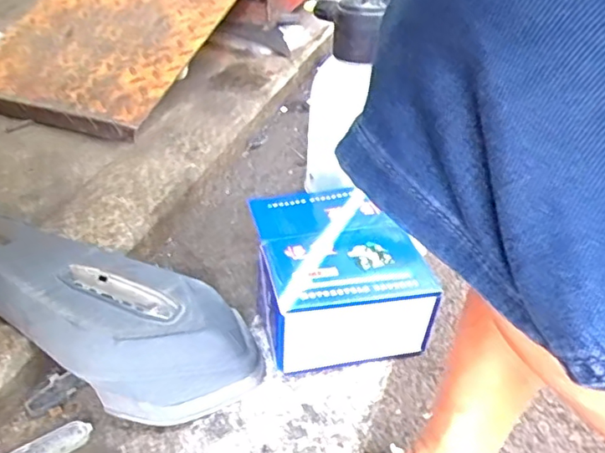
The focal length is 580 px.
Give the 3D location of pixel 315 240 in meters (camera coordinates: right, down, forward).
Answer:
(0.012, 0.014, 0.582)

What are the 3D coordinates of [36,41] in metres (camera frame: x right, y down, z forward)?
(-0.459, -0.320, 0.976)

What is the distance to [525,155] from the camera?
167 mm

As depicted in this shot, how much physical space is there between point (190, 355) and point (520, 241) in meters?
0.413

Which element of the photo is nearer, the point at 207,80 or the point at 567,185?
the point at 567,185

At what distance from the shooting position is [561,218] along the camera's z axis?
16.7 cm

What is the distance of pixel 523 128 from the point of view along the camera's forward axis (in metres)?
0.166

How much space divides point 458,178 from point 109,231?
1.807ft

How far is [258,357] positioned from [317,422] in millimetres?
85

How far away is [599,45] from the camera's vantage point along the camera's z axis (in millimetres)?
158

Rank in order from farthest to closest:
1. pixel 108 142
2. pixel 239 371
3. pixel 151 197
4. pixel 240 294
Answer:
pixel 108 142, pixel 151 197, pixel 240 294, pixel 239 371

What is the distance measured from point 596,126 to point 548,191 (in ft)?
0.069

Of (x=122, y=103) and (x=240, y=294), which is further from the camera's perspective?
(x=122, y=103)

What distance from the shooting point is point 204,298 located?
0.576 meters

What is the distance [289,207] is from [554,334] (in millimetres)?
470

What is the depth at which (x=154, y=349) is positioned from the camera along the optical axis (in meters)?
0.525

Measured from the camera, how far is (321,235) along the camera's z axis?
589 millimetres

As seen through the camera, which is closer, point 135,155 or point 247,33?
point 135,155

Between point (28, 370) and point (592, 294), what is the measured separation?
0.508m

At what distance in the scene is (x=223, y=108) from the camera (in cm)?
94.9

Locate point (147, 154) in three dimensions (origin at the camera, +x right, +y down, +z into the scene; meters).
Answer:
(-0.218, -0.102, 0.805)

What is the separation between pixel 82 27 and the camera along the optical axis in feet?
3.218

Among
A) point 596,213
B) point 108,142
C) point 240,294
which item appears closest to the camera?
point 596,213
